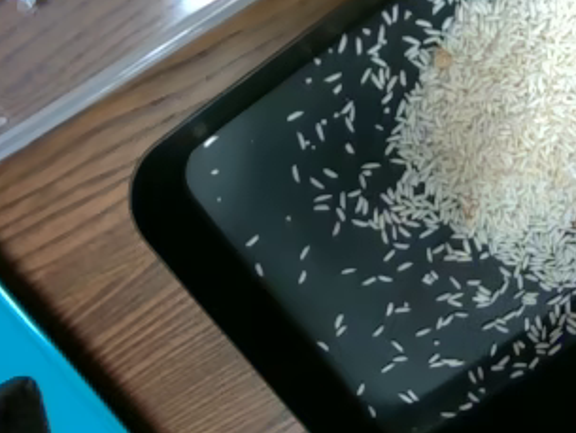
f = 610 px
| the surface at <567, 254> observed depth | 25.3 centimetres |
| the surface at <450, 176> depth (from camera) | 24.6 centimetres |
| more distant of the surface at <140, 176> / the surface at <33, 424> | the surface at <140, 176> |
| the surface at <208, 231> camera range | 25.8 centimetres |
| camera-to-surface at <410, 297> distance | 26.3 centimetres |
